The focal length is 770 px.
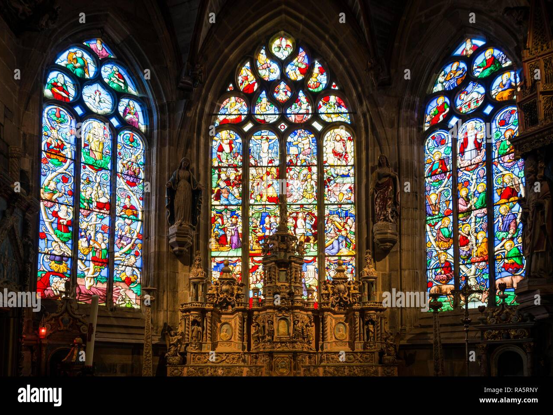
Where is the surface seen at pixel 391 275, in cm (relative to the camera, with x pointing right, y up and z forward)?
(278, -164, 1862)

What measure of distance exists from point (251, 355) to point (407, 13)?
956 centimetres

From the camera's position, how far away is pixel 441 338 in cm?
1737

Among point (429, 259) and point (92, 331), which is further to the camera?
point (429, 259)

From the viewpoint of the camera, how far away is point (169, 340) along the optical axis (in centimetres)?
1780

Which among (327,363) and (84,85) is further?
(84,85)

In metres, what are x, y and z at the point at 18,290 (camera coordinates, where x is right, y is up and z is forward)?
(-4.95, -1.60, 14.81)

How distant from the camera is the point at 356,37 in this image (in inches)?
800

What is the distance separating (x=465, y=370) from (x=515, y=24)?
767 centimetres

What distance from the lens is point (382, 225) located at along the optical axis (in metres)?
18.4

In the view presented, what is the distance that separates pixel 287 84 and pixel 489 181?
248 inches

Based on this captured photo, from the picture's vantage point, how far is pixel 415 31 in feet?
64.6

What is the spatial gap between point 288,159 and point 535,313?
842 centimetres

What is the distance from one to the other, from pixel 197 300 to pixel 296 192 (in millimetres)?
4567

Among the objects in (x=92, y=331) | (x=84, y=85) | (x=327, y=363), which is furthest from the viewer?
(x=84, y=85)

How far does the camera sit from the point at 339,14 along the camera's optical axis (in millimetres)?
20450

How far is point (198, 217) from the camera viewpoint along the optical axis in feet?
63.2

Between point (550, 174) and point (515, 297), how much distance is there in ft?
8.99

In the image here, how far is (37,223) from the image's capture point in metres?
16.7

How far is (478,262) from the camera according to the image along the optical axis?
17.7 metres

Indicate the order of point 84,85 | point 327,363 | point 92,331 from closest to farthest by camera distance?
point 92,331 < point 327,363 < point 84,85

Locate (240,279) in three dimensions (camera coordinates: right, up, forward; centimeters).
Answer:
(-91, -181, 1936)
